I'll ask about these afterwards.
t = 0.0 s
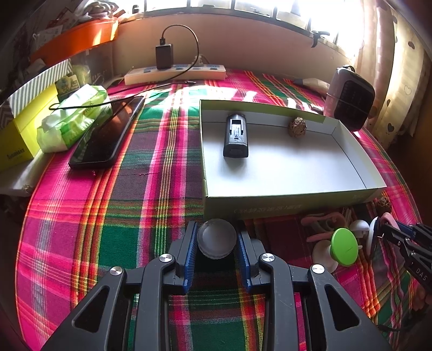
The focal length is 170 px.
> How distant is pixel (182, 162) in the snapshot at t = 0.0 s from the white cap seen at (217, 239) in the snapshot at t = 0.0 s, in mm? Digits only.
92
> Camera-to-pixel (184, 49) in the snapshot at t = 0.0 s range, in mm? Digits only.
394
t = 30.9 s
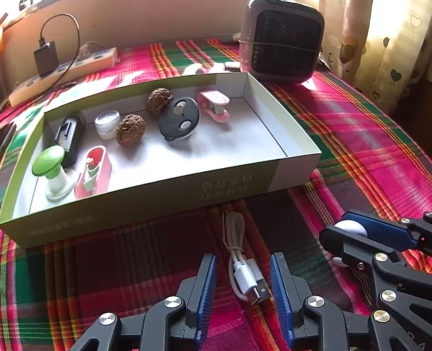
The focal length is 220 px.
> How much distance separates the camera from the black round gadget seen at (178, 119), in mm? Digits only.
193
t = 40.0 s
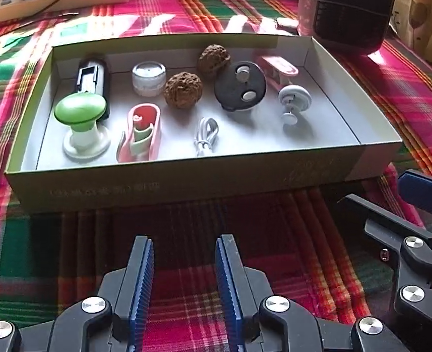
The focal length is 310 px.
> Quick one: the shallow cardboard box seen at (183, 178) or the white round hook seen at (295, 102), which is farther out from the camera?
white round hook
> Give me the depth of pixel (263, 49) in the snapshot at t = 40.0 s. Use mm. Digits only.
268
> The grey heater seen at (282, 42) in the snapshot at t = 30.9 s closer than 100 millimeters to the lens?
No
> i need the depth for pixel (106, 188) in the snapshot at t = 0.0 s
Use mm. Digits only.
143
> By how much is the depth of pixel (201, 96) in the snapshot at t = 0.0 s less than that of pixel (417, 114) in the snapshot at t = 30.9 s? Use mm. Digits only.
353
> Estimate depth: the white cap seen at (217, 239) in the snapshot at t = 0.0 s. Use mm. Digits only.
106
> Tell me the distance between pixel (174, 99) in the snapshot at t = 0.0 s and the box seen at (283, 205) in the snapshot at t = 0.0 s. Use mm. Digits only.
250
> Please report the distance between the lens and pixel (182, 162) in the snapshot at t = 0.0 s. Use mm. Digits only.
169
